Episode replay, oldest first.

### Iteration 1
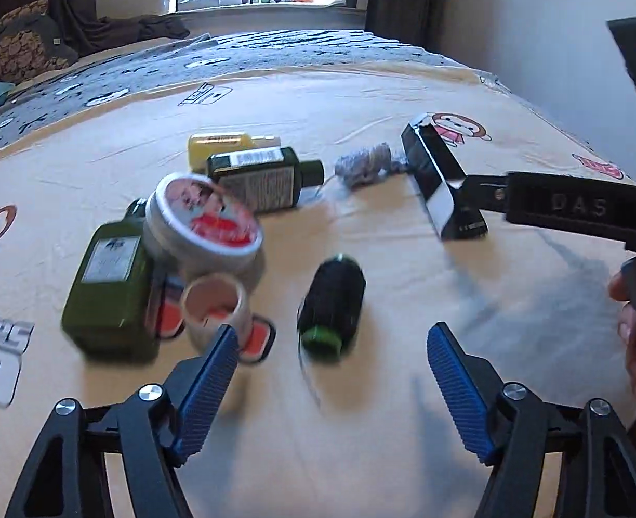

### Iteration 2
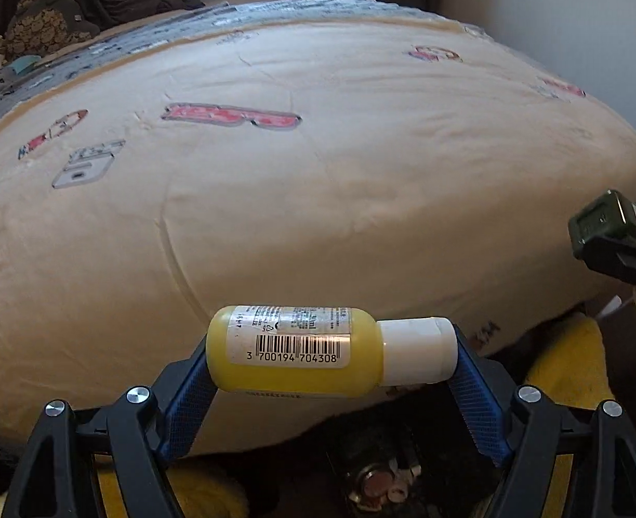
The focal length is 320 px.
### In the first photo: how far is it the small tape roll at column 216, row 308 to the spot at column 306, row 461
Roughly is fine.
8 centimetres

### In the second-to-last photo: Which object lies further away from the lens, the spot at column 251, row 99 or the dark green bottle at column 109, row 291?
The spot at column 251, row 99

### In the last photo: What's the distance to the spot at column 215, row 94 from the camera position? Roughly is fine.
29 centimetres

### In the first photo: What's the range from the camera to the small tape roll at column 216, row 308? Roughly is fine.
15 centimetres

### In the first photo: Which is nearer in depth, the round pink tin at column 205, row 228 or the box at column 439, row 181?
The round pink tin

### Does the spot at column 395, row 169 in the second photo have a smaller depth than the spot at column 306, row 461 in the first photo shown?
No

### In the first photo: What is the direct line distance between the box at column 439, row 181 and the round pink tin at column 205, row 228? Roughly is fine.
16 centimetres

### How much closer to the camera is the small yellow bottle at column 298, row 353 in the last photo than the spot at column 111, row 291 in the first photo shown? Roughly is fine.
4 centimetres

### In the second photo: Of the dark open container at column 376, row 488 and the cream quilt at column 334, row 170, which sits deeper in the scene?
The dark open container

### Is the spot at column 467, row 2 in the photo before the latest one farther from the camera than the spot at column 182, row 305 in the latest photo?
Yes

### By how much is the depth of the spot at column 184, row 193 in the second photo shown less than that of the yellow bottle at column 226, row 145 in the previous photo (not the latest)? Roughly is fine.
6 centimetres

